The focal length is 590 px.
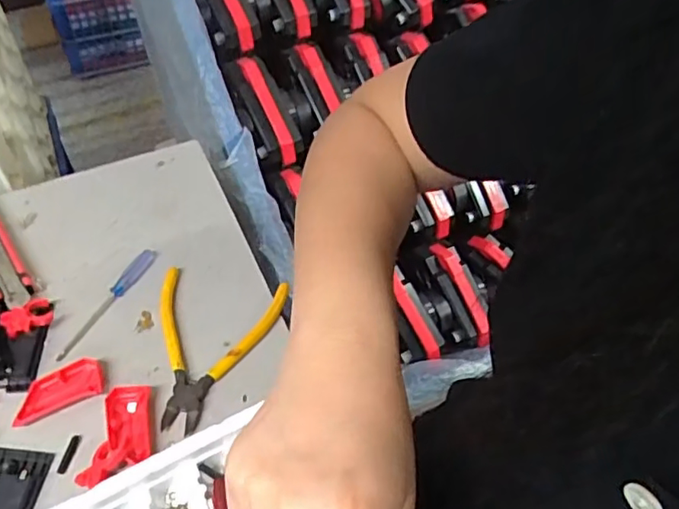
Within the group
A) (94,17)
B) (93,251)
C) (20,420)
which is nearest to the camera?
(20,420)

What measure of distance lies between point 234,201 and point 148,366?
0.761 feet

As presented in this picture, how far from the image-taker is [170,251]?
0.53 meters

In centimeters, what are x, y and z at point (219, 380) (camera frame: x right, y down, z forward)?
(-9.3, 9.7, 44.5)

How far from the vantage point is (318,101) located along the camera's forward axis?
0.72m

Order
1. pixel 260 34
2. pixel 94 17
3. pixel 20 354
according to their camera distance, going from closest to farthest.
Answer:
pixel 20 354 < pixel 260 34 < pixel 94 17

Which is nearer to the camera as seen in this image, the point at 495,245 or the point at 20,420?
the point at 20,420

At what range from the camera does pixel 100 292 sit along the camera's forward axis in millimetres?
502

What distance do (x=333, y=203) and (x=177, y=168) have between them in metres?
0.33

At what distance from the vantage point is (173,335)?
1.551 feet

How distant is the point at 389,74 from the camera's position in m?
0.39

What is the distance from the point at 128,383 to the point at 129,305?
0.07 m

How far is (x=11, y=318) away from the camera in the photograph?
45.3cm

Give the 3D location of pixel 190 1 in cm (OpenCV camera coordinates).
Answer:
(-16.9, -28.7, 65.3)

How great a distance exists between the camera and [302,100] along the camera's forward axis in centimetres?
73.7

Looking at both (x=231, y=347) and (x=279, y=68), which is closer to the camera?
(x=231, y=347)

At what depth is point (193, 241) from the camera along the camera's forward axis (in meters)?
0.54

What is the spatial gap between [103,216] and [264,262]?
0.17 m

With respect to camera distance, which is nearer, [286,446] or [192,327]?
[286,446]

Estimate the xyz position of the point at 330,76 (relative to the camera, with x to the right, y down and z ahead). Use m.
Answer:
(-0.012, -0.223, 0.734)

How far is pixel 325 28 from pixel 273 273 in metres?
0.34

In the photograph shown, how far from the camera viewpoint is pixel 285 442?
23.5 cm

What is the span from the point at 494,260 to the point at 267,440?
59.7 cm
